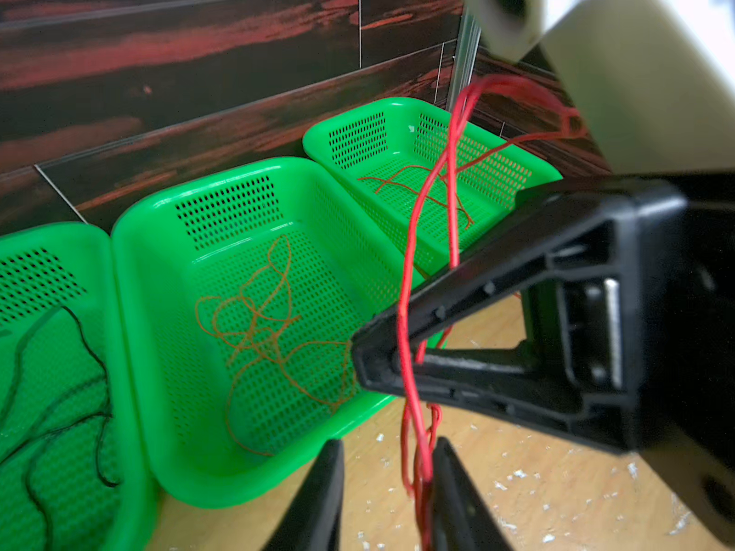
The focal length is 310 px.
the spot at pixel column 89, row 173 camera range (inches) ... 15.6
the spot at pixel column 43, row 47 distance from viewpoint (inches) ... 12.5
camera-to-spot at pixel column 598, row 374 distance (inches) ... 3.0
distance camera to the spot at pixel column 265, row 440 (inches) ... 12.6
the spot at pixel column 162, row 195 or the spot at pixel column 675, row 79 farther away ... spot at pixel column 162, row 195
